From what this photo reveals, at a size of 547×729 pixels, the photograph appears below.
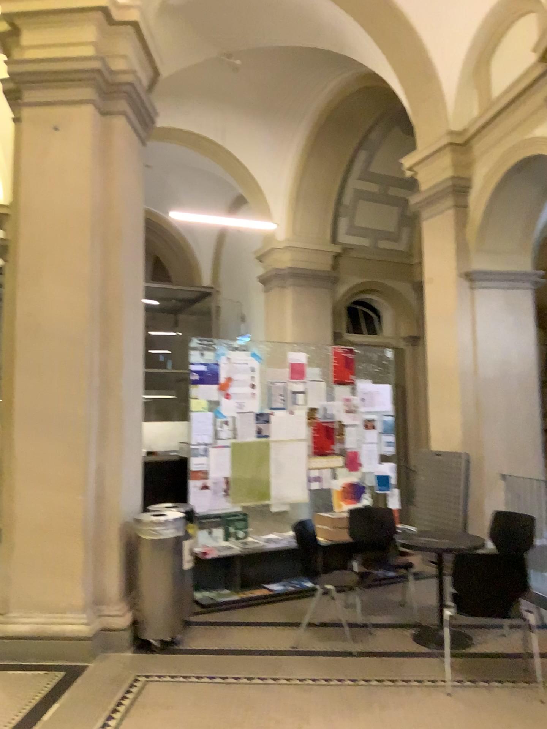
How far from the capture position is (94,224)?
14.7ft

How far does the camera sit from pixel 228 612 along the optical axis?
4848mm

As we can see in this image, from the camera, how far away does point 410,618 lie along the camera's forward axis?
4.62m

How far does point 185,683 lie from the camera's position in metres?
3.69

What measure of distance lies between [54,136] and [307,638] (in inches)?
162

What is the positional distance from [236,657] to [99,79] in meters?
4.29

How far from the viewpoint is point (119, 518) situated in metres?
4.57

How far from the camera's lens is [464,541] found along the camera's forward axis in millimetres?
4246

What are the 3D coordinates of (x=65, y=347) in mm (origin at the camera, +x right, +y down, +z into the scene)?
(-1497, -107, 4344)

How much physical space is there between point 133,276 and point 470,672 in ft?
12.2

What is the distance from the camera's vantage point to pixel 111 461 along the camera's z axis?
4488 mm

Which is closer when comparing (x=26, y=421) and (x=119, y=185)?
(x=26, y=421)

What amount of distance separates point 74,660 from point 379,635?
6.90ft

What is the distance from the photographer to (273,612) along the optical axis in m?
4.85

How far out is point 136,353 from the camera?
491 centimetres

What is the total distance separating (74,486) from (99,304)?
1.33 meters

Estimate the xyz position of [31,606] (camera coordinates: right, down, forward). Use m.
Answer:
(-1.68, 1.69, 4.20)

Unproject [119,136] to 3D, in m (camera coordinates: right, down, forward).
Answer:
(-1.22, -1.77, 4.77)

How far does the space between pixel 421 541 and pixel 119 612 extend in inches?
87.9
